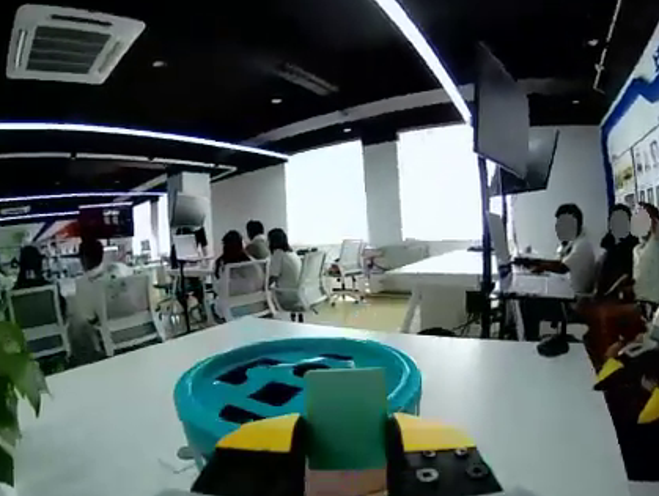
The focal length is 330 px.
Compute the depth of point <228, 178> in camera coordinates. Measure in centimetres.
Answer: 619 centimetres
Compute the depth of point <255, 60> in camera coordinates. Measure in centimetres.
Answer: 298 centimetres
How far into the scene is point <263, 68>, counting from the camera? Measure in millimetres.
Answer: 3171 millimetres
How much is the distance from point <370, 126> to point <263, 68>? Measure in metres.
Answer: 2.30 metres
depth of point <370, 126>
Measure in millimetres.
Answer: 5023 millimetres
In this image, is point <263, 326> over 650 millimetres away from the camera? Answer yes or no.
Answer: yes
